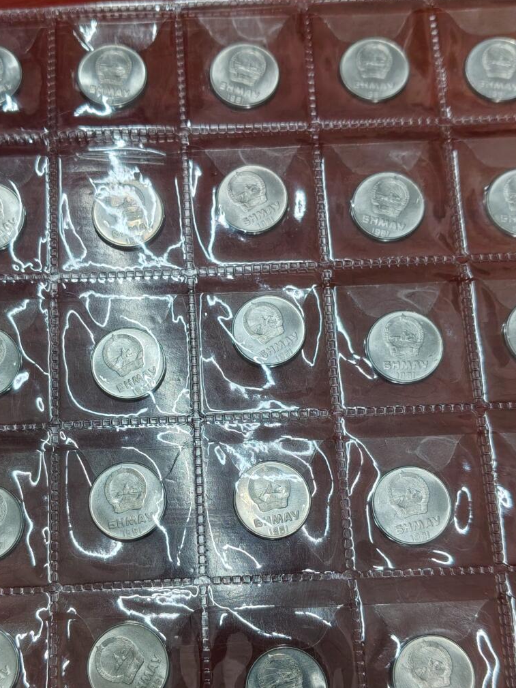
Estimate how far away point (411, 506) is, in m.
0.233
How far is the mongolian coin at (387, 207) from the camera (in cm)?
25.4
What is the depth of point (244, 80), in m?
0.264
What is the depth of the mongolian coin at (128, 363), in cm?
24.5
